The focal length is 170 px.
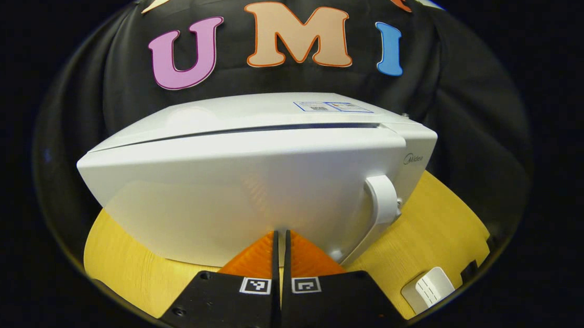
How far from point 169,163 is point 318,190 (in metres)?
0.106

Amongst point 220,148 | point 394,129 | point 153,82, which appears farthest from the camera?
point 153,82

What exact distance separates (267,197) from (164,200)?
0.088 metres

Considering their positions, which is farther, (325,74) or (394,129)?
(325,74)

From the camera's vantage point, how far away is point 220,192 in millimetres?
108

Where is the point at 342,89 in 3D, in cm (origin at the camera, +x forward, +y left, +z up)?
(50.8, -17.9, 29.3)

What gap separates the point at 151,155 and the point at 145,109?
580mm

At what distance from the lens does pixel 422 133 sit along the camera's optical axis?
0.411 ft

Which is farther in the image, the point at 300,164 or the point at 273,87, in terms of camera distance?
the point at 273,87

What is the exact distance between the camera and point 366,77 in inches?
19.28

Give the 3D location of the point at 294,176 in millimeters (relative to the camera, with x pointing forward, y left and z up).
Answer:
(108, -2, -9)

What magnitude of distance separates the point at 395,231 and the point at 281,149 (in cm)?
33.2

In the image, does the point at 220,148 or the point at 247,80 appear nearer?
the point at 220,148

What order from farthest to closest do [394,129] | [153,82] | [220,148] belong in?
[153,82], [394,129], [220,148]

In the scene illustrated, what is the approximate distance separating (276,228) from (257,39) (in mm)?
546

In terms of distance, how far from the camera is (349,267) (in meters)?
0.220

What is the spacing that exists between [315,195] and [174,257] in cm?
26.1

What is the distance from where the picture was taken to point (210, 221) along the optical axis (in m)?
0.126

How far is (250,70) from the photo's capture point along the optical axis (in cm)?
42.6

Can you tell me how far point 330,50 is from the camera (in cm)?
41.7

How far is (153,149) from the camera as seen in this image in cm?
9.1

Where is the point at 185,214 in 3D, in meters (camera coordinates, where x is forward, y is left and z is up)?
(0.117, 0.091, -0.050)

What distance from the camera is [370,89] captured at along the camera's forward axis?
0.518m
